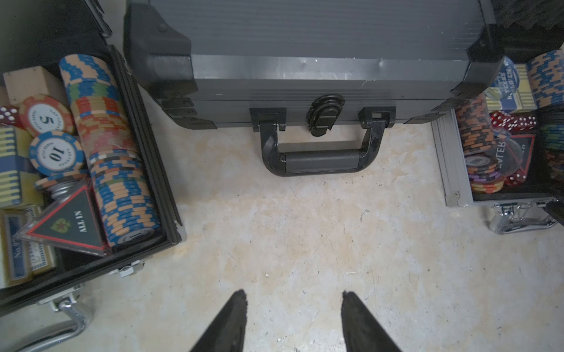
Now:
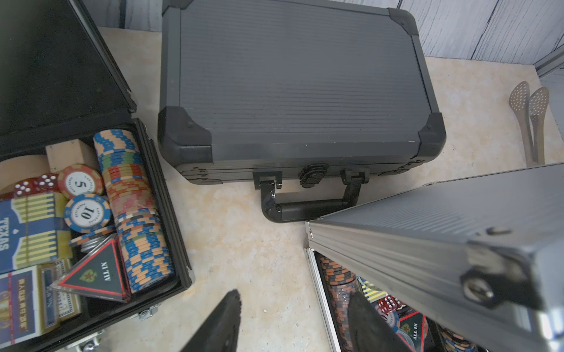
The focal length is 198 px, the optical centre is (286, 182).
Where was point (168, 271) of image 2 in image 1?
[152, 223]
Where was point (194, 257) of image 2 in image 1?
[185, 213]
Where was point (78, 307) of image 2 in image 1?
[52, 260]
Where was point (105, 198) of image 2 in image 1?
[76, 138]
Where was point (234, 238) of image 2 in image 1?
[231, 193]
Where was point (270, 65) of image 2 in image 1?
out of view
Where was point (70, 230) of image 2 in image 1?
[38, 173]
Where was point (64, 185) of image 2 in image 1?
[28, 120]
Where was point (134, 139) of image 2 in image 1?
[109, 70]
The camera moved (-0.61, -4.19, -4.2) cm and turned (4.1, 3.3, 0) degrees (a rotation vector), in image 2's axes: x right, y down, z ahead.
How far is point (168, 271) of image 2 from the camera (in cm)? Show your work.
Same point in image 1: (152, 223)
Lens distortion: small, but non-square pixels can throw off triangulation
Depth ≈ 21.2 cm
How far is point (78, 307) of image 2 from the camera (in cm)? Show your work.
Same point in image 1: (52, 260)
Lens distortion: small, but non-square pixels can throw off triangulation
Depth ≈ 19.9 cm
